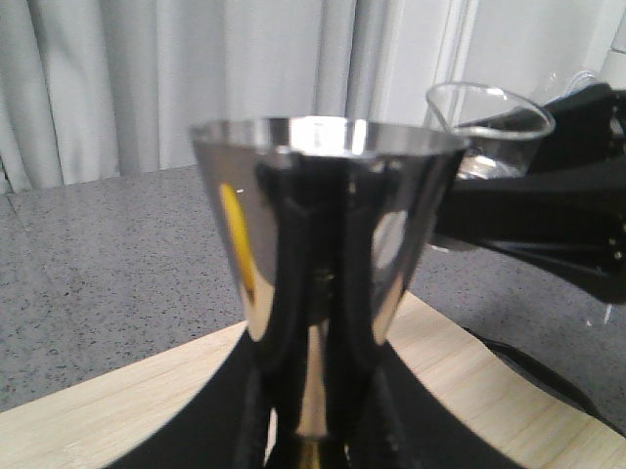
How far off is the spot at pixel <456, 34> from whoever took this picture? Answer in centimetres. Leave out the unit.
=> 82.5
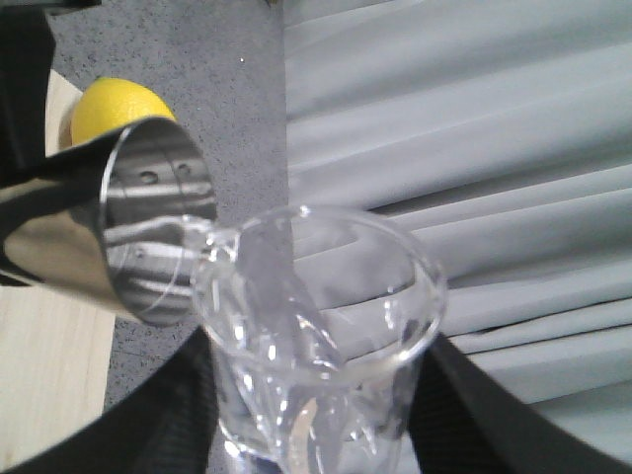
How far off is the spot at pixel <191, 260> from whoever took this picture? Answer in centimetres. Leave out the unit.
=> 12.2
